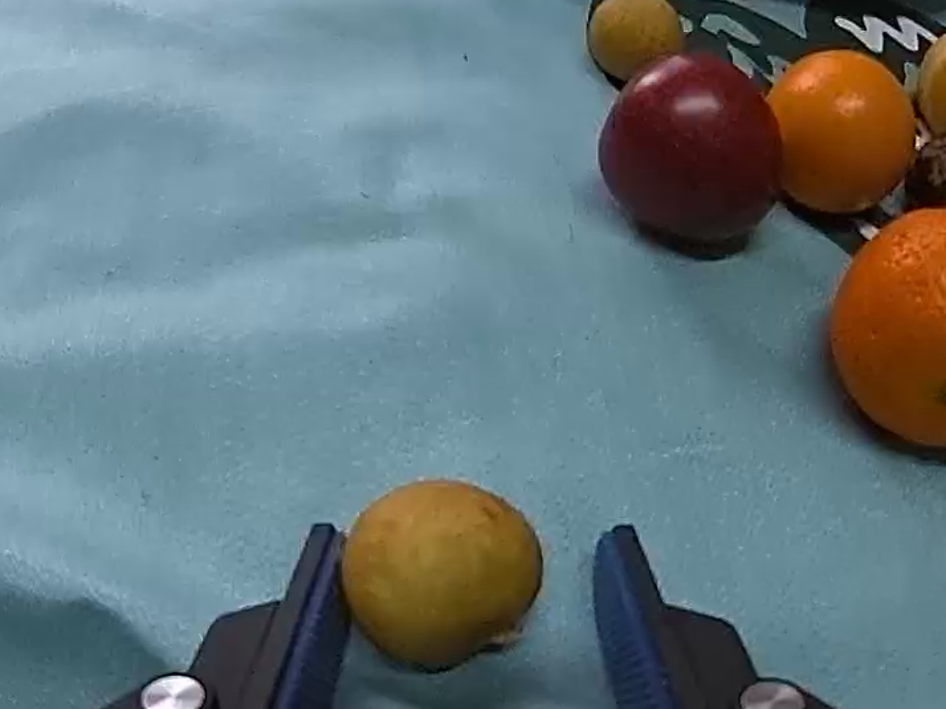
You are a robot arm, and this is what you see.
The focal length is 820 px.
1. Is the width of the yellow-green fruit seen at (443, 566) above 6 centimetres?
no
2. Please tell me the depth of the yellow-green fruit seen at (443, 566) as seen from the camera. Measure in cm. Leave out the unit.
10.6
